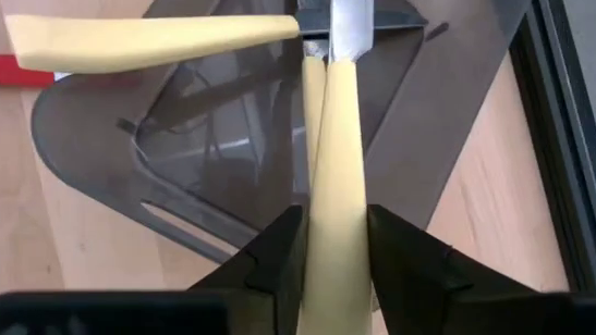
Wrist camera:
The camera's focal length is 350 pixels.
What's the range from the camera to the point at <505, 131>? 237 millimetres
what is distance of the point at <280, 219> to the camera 93 millimetres
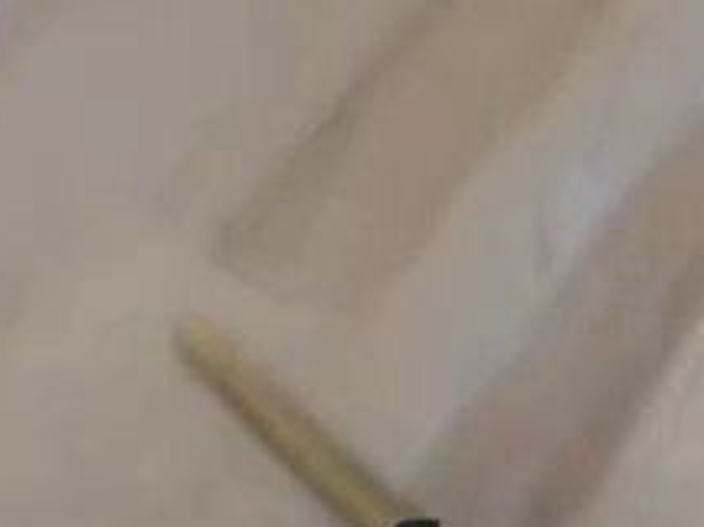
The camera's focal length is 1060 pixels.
What's the range from the camera to the point at <476, 263>? 176 millimetres
what is distance of the point at <129, 188> to the camera 192 millimetres
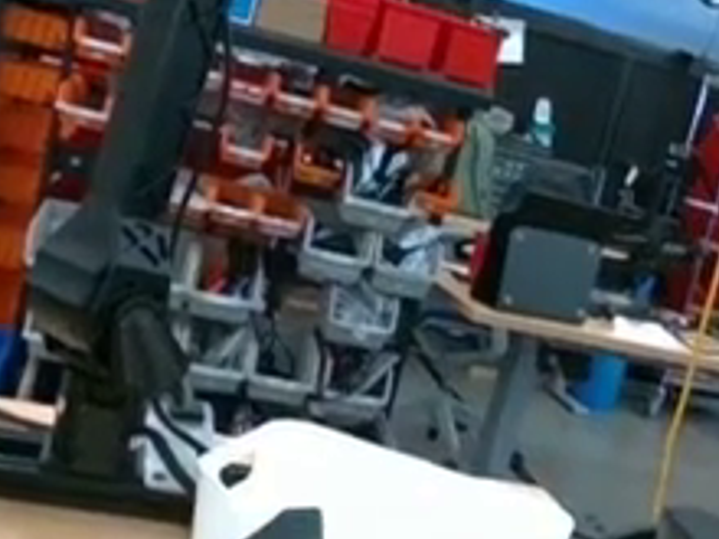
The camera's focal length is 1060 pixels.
What's the range from the camera to the point at <220, 262>? 2343 millimetres
what is distance of the point at <289, 47> to the camera 2273 millimetres
